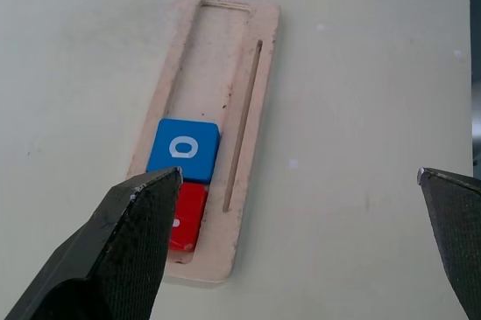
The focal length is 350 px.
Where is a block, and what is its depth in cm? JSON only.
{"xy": [187, 143], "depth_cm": 17.1}
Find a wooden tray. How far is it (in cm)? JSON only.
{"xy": [215, 69], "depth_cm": 19.9}
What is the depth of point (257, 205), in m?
0.170
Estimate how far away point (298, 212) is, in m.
0.169
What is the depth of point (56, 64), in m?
0.198
